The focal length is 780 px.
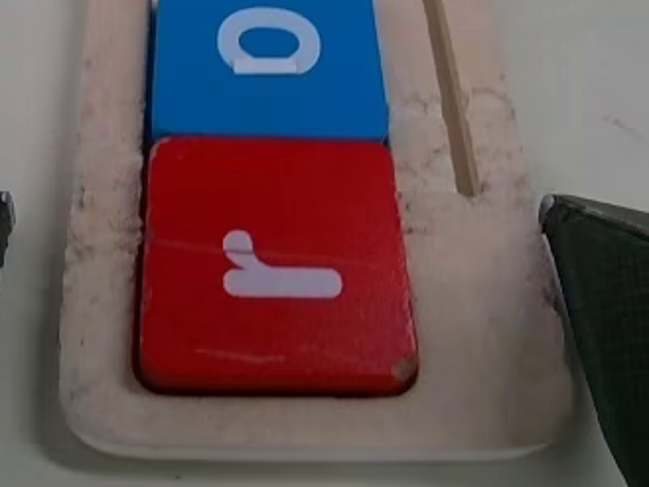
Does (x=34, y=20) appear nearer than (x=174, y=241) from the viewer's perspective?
No

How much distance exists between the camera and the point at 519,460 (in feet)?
0.33

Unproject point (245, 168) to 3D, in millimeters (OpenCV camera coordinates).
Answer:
(-10, -9, 97)

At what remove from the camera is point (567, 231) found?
0.326 ft

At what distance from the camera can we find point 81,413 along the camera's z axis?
8.6 centimetres

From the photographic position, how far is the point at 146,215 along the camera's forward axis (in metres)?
0.09

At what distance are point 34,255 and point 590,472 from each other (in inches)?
2.93

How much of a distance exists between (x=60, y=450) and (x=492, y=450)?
0.164 feet

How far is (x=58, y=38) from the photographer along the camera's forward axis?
4.51 inches

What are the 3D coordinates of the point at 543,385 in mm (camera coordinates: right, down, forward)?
(25, 17, 98)

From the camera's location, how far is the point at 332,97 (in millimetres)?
103

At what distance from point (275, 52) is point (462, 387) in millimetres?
49

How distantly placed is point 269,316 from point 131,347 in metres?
0.02

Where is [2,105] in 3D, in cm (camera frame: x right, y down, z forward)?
(-4.8, -2.0, 10.8)

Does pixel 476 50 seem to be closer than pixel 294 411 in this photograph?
No

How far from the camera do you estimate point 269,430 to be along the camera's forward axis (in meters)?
0.09

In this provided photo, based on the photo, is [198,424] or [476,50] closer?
[198,424]

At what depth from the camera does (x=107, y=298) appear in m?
0.09

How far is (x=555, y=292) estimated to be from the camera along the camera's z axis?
10.4 cm

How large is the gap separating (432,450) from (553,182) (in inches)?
1.78

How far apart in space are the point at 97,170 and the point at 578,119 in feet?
0.24
